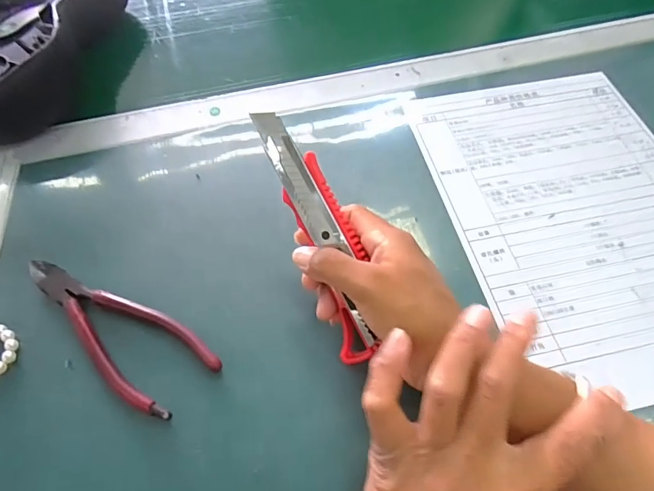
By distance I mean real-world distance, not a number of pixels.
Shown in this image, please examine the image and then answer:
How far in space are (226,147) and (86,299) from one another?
0.549 ft

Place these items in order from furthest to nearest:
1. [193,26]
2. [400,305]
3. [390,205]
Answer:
[193,26] → [390,205] → [400,305]

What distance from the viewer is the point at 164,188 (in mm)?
368

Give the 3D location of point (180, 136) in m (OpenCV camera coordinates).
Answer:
(-0.132, -0.098, 0.401)

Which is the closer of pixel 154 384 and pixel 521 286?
pixel 154 384

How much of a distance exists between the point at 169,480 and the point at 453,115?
36.5cm

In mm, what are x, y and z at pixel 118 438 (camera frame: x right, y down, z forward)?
(-126, 117, 270)

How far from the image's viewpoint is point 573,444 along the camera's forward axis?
18.8cm

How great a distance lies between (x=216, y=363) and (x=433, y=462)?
0.148 metres

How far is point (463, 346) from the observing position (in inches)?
8.00

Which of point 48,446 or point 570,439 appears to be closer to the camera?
point 570,439

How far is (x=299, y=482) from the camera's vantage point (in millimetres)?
256

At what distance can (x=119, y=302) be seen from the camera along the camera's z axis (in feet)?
0.994

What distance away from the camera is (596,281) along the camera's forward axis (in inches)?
12.72

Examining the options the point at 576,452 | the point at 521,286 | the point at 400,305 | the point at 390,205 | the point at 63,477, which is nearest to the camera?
the point at 576,452

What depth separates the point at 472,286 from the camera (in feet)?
1.063

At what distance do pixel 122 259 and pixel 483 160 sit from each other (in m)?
0.303

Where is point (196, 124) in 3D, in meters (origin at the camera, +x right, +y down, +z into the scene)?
(-0.120, -0.111, 0.410)

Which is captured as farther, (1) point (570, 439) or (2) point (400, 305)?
(2) point (400, 305)

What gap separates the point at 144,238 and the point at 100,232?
33mm

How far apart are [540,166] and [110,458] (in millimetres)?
384

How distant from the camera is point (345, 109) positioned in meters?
0.418

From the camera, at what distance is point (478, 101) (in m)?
0.423
